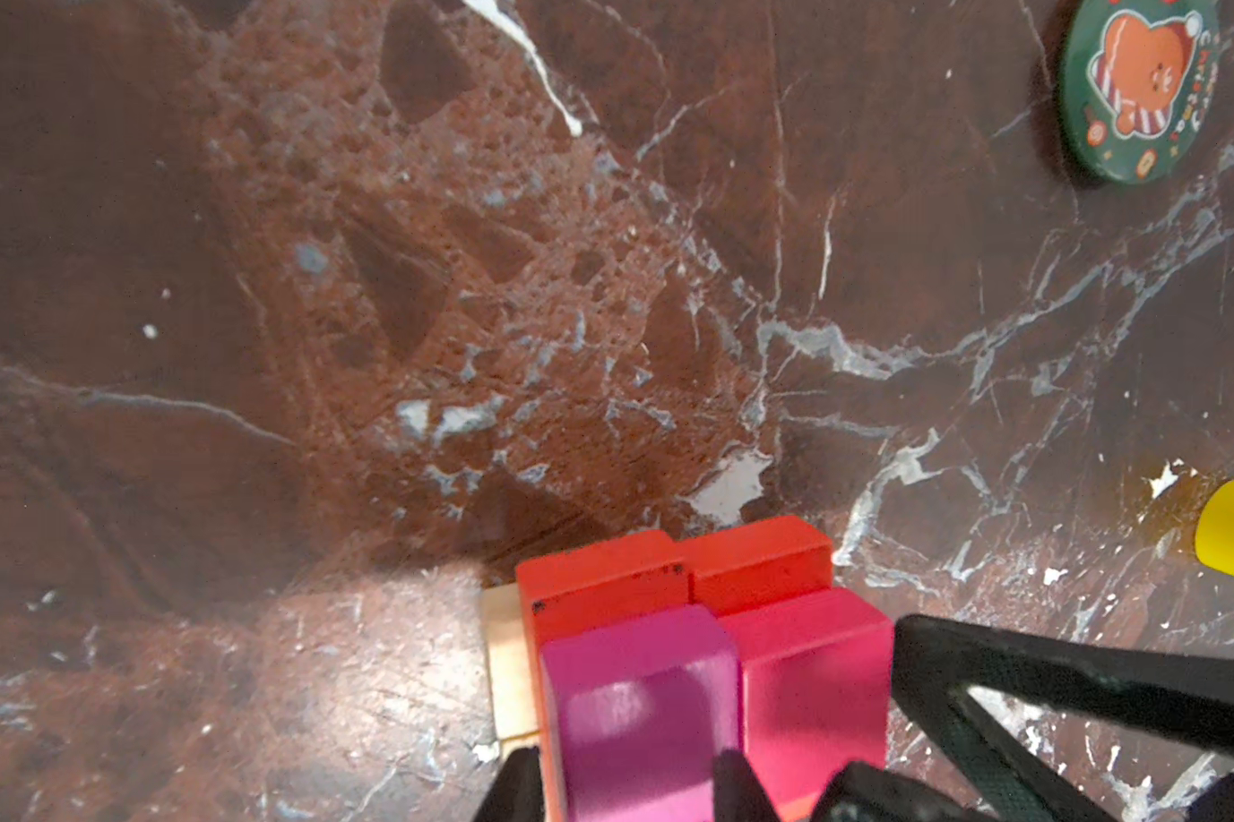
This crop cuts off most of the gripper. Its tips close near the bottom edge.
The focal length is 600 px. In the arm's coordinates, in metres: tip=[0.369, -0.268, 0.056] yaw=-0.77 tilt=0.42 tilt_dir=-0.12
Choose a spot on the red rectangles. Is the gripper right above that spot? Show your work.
Red rectangles: at (758, 559)
Going straight down, the gripper lands at: (629, 789)
Gap right in the image: about 0.031 m
Gap up in the image: about 0.026 m
Image right, in the arm's axes = (cos(yaw), sin(yaw)) = (cos(-0.77), sin(-0.77)) = (0.718, -0.696)
Image up, in the arm's axes = (-sin(yaw), cos(yaw)) = (0.696, 0.718)
Move = gap right * image right + gap up * image up = 0.031 * (0.718, -0.696) + 0.026 * (0.696, 0.718) = (0.040, -0.003) m
Goal = tip + move = (0.369, -0.268) + (0.040, -0.003) = (0.409, -0.271) m
Distance to move = sqrt(0.040^2 + (-0.003)^2) = 0.040 m
Lined up (within 0.02 m)? 0.040 >= 0.02, so no
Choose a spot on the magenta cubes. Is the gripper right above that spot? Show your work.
Magenta cubes: at (646, 728)
Going straight down, the gripper lands at: (629, 789)
Gap right in the image: about 0.002 m
Gap up in the image: about 0.011 m
Image right, in the arm's axes = (cos(yaw), sin(yaw)) = (cos(-0.77), sin(-0.77)) = (0.718, -0.696)
Image up, in the arm's axes = (-sin(yaw), cos(yaw)) = (0.696, 0.718)
Move = gap right * image right + gap up * image up = 0.002 * (0.718, -0.696) + 0.011 * (0.696, 0.718) = (0.009, 0.007) m
Goal = tip + move = (0.369, -0.268) + (0.009, 0.007) = (0.378, -0.261) m
Distance to move = sqrt(0.009^2 + 0.007^2) = 0.011 m
Lined up (within 0.02 m)? 0.011 < 0.02, so yes
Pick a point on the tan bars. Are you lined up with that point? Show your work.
Tan bars: at (507, 654)
Going straight down, the gripper lands at: (629, 789)
Gap right in the image: about -0.014 m
Gap up in the image: about 0.009 m
Image right, in the arm's axes = (cos(yaw), sin(yaw)) = (cos(-0.77), sin(-0.77)) = (0.718, -0.696)
Image up, in the arm's axes = (-sin(yaw), cos(yaw)) = (0.696, 0.718)
Move = gap right * image right + gap up * image up = -0.014 * (0.718, -0.696) + 0.009 * (0.696, 0.718) = (-0.004, 0.016) m
Goal = tip + move = (0.369, -0.268) + (-0.004, 0.016) = (0.365, -0.252) m
Distance to move = sqrt((-0.004)^2 + 0.016^2) = 0.016 m
Lined up (within 0.02 m)? 0.016 < 0.02, so yes
